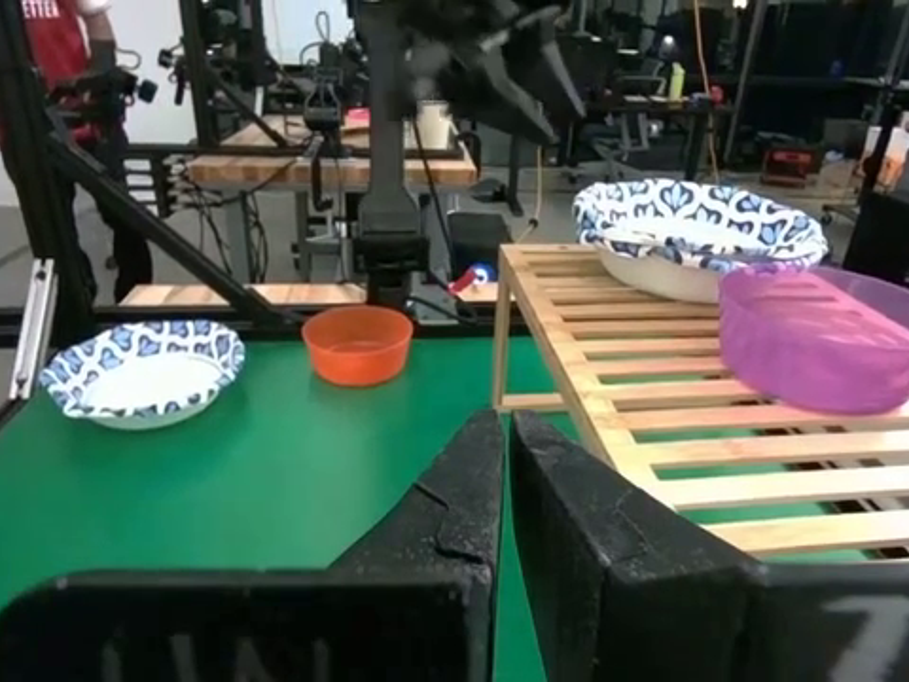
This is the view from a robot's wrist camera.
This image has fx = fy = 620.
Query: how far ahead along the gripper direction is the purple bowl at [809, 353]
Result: Looks like 7.5 in.
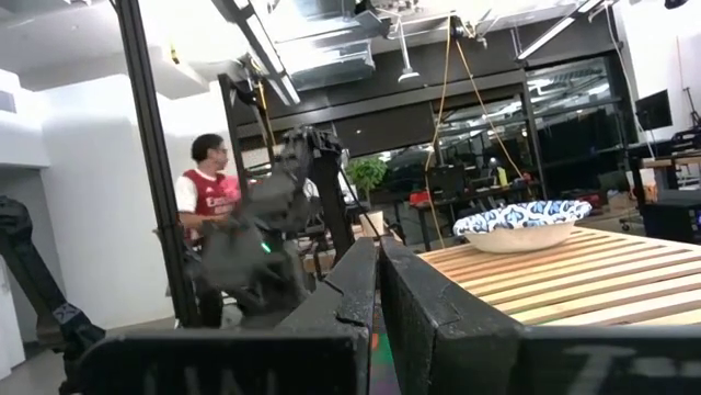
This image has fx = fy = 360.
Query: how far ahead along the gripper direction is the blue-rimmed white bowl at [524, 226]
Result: Looks like 11.6 in.
